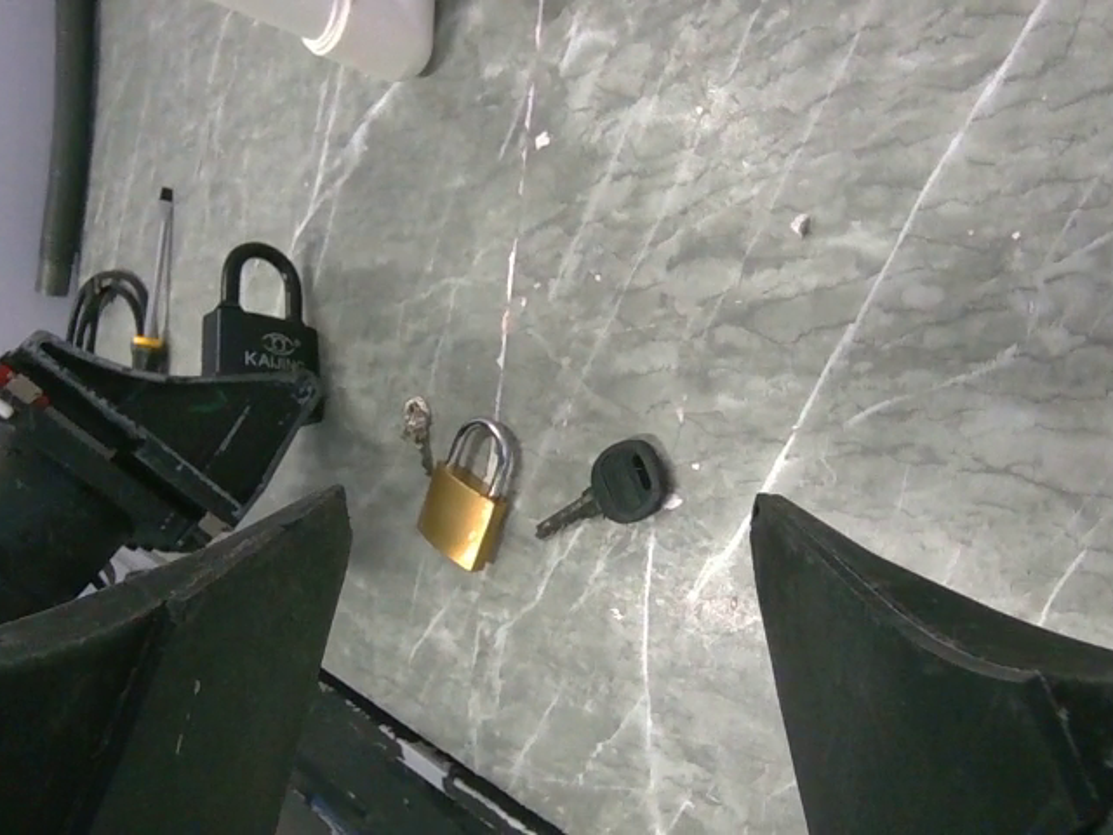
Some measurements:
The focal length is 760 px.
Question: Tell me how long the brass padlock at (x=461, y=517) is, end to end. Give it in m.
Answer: 0.057 m

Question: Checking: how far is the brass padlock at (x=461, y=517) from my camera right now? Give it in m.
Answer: 0.298 m

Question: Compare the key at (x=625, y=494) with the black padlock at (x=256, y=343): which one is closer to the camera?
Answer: the key

